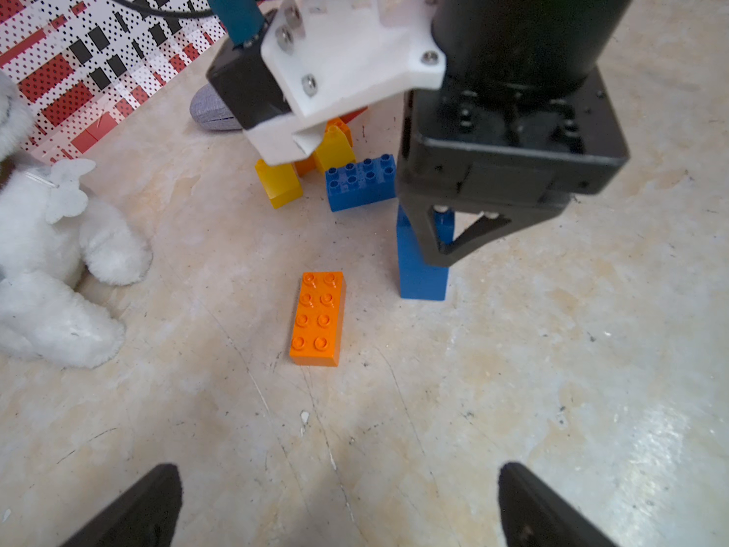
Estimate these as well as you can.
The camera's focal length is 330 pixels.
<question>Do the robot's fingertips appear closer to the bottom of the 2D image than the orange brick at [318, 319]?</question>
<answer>yes</answer>
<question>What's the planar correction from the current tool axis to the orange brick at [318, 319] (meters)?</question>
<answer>left 0.012 m; down 0.034 m</answer>
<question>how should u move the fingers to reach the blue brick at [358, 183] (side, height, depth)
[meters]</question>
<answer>right 0.020 m; up 0.036 m; forward 0.236 m</answer>
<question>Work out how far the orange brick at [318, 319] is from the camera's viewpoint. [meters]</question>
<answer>0.234 m</answer>
